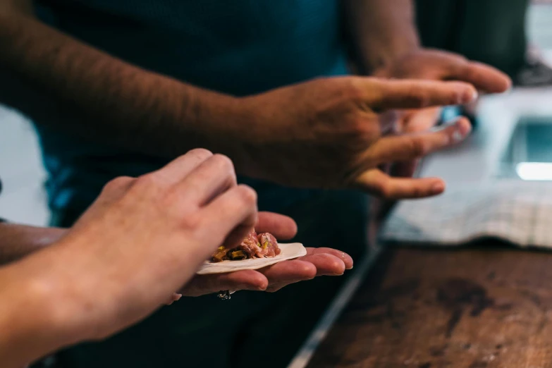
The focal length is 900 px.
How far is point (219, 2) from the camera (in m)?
0.927
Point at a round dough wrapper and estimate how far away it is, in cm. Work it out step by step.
Pixel: (254, 262)
Edges: (197, 272), (305, 249)
Size in pixels = sqrt((305 - 197)^2 + (272 - 249)^2) = 110 px
Physical size: about 7.8 cm
Distance from the camera = focal length * physical size / size in pixels = 900 * 7.8 / 110 = 63.8 cm
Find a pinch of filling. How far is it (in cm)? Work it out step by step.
Pixel: (249, 248)
Edges: (211, 257), (277, 242)
Size in pixels = sqrt((277 - 211)^2 + (257 - 242)^2) = 68 px
Physical size: about 5.0 cm
Distance from the camera = focal length * physical size / size in pixels = 900 * 5.0 / 68 = 66.2 cm
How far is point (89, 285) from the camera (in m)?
0.501
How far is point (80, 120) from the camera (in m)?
0.895
